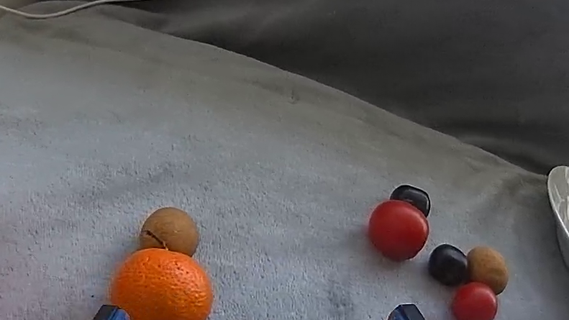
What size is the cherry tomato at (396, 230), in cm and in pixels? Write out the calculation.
Actual size: about 3.0 cm
Edge pixels: (380, 252), (414, 206)
Size in pixels = sqrt((414 - 380)^2 + (252 - 206)^2) = 57 px
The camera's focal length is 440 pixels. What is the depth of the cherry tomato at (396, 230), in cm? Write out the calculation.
Depth = focal length * actual size / size in pixels = 440 * 3.0 / 57 = 23.2 cm
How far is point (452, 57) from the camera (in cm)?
33.7
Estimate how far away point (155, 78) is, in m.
0.27
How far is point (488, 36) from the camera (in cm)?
31.9
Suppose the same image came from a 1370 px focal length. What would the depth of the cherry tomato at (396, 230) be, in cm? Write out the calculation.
Depth = focal length * actual size / size in pixels = 1370 * 3.0 / 57 = 72.1 cm
